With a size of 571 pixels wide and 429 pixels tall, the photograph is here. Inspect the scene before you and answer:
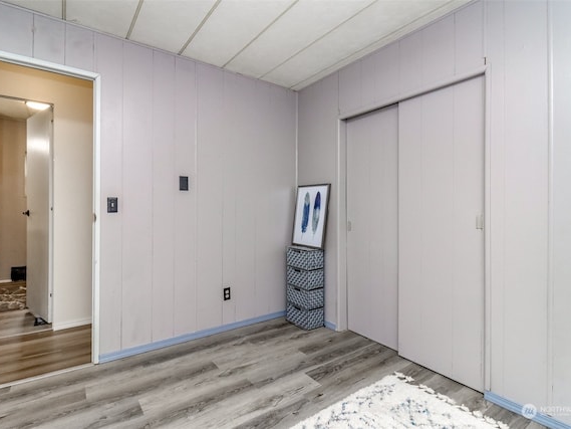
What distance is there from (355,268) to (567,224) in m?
1.59

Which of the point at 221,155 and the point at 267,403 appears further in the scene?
the point at 221,155

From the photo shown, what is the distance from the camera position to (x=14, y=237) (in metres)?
4.96

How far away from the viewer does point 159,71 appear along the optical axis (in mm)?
2599

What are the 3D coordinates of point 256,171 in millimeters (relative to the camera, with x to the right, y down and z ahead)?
(-299, -438, 3216)

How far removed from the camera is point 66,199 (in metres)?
3.07

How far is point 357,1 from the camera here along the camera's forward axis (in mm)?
2003

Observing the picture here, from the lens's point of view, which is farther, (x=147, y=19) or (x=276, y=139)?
(x=276, y=139)

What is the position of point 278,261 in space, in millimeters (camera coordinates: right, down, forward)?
(-78, 505, 3390)

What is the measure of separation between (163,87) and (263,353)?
7.66 feet

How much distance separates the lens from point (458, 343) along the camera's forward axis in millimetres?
2170

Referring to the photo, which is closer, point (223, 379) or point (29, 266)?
point (223, 379)

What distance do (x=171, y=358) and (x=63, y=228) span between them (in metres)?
1.74

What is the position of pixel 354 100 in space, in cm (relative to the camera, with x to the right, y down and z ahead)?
(62, -102, 286)

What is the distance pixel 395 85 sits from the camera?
2514mm

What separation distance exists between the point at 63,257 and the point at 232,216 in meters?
1.72

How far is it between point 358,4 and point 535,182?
1.49 meters

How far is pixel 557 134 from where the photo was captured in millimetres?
1721

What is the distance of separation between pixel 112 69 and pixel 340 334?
2.94 meters

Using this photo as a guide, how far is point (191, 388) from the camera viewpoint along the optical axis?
203 centimetres

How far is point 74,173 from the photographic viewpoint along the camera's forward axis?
3115mm
